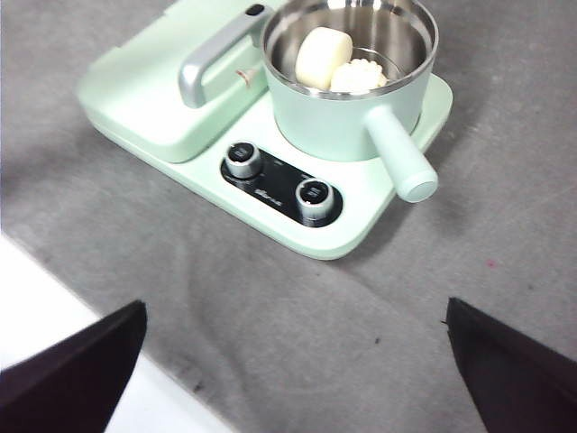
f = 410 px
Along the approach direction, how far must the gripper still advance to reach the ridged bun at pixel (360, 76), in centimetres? It's 29.4 centimetres.
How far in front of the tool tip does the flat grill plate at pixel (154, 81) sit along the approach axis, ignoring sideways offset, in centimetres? It's 35.1 centimetres.
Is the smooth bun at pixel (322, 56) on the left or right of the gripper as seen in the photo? right
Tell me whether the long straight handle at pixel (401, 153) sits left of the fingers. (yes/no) No.
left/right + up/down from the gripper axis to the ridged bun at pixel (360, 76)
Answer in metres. Aligning the claw with the ridged bun at pixel (360, 76) in the gripper's frame takes 0.059 metres right and 0.056 metres up.
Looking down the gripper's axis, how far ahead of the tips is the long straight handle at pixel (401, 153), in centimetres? It's 20.7 centimetres.
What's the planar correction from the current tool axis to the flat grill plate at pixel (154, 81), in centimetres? Move the gripper 15.0 centimetres left and 4.8 centimetres up.
